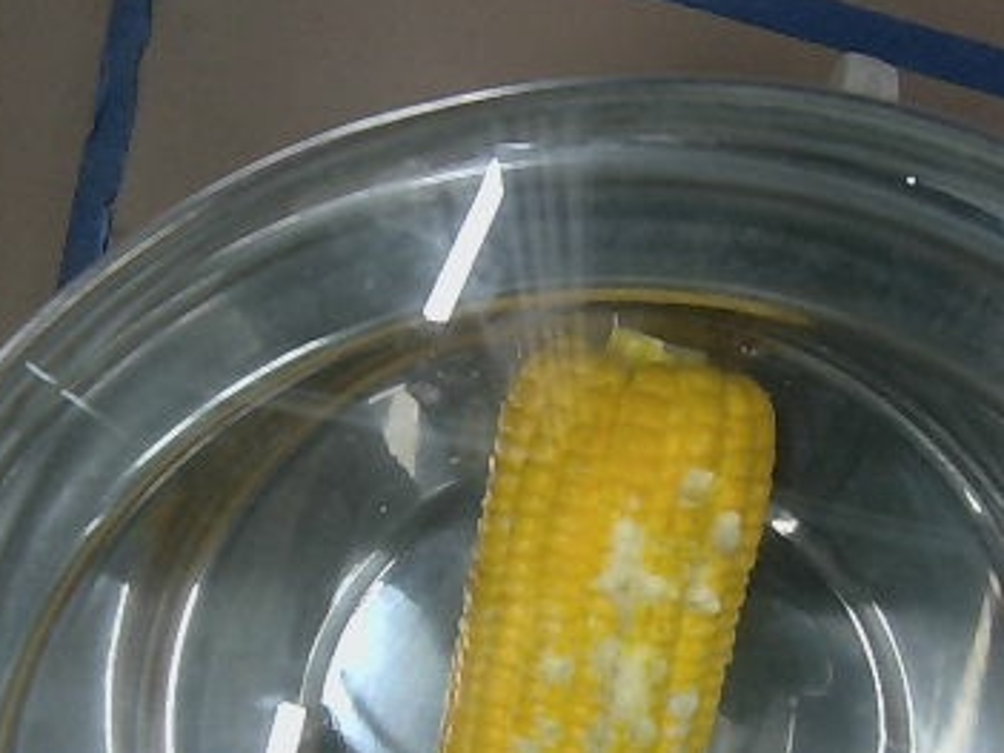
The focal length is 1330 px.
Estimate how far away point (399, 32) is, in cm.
30.0
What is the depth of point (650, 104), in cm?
18.9
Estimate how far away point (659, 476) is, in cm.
22.4
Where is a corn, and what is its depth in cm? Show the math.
Position in the image: (624, 513)
Endpoints: (464, 615), (725, 667)
Apparent size = sqrt((725 - 464)^2 + (667 - 615)^2) = 266 px
True size: about 4.8 cm
Depth = focal length * true size / apparent size = 1330 * 4.8 / 266 = 24.0 cm
